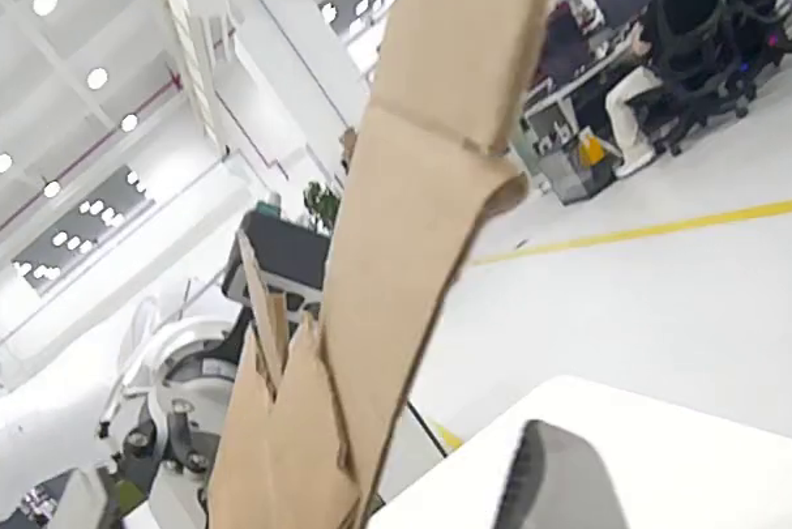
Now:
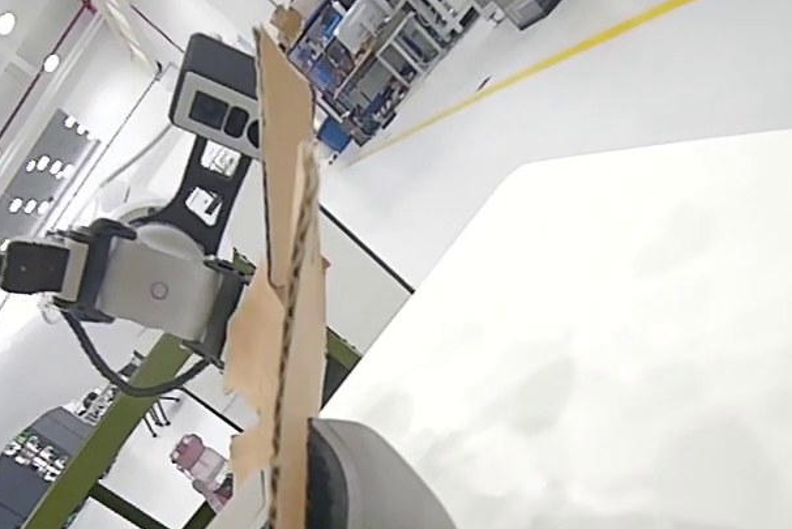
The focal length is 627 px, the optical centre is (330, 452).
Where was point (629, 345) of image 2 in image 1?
out of view
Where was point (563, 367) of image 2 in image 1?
out of view
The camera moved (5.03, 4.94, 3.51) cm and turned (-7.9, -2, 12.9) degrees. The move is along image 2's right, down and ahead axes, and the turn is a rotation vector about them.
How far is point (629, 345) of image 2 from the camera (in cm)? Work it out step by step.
Same point in image 1: out of view, so can't triangulate
Estimated depth ≈ 33.4 cm
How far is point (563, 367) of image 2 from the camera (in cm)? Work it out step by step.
Same point in image 1: out of view, so can't triangulate
Estimated depth ≈ 37.1 cm
